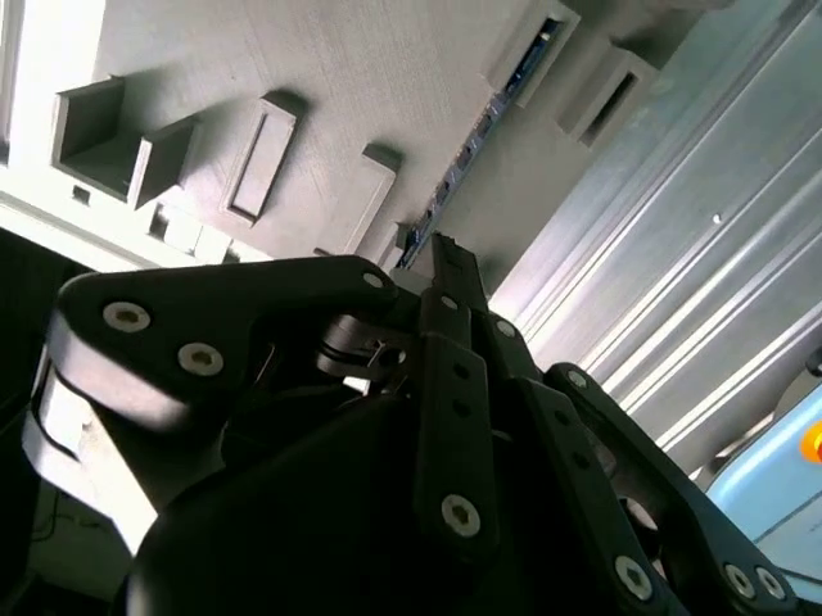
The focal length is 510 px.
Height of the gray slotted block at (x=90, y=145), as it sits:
3.7 centimeters
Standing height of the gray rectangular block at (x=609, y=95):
2.8 centimeters
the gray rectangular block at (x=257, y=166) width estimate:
1.7 centimeters
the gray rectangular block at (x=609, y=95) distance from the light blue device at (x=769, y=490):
23.2 centimeters
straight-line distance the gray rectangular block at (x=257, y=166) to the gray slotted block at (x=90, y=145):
7.0 centimeters
